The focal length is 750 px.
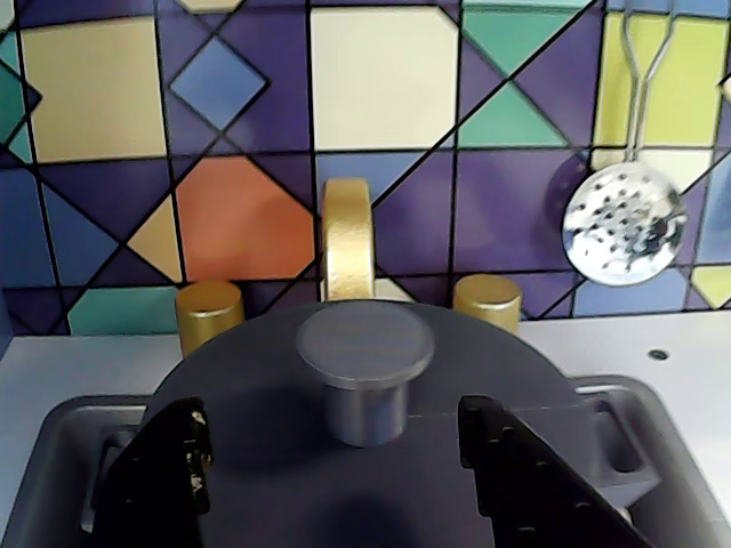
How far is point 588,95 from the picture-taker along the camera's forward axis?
10.65 inches

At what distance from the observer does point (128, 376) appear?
0.275 m

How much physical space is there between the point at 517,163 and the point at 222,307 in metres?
0.121

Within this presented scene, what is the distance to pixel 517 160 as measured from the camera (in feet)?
0.919

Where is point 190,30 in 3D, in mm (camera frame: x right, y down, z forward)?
(-68, -81, 246)

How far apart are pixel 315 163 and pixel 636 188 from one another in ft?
0.394

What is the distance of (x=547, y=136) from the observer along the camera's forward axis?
0.277 meters

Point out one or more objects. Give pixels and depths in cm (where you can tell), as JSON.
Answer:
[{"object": "tiled wall", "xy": [528, 217], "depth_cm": 29.2}, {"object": "dark gray lid", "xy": [275, 388]}, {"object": "gold faucet", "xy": [347, 240], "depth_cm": 21.4}, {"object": "pot", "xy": [618, 438], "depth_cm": 26.4}]

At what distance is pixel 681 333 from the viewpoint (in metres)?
0.311

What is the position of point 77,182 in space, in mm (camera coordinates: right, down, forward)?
(-115, -32, 266)

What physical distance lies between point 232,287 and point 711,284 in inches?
7.93

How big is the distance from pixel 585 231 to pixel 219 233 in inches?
5.40

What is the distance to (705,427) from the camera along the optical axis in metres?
0.259

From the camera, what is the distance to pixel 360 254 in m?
0.215

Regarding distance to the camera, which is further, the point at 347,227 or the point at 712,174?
the point at 712,174

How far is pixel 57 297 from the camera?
288 millimetres
